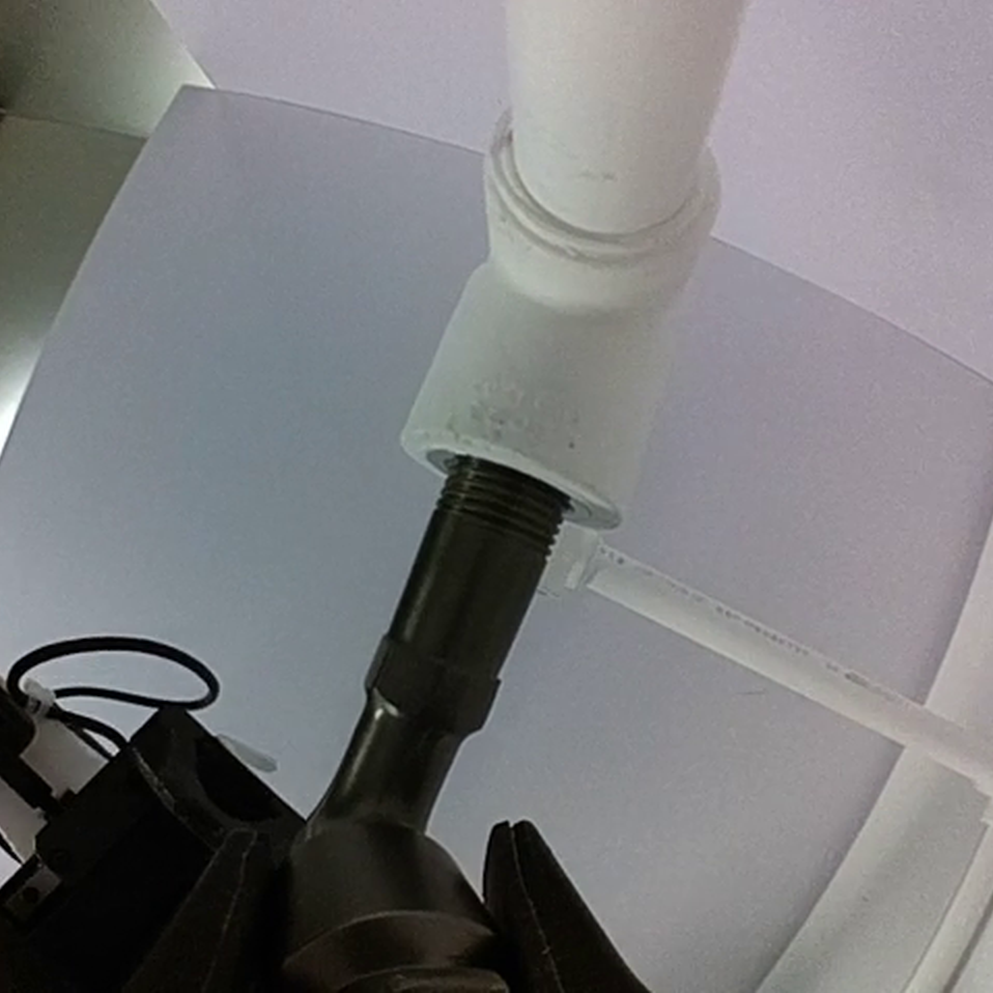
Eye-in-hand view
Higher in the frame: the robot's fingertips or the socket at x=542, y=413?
The socket at x=542, y=413.
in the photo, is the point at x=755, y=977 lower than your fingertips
Yes.
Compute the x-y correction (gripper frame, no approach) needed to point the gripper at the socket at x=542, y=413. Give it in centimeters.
2.2 centimeters right and 5.6 centimeters up.
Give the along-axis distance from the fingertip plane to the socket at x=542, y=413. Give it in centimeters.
3.0 centimeters.
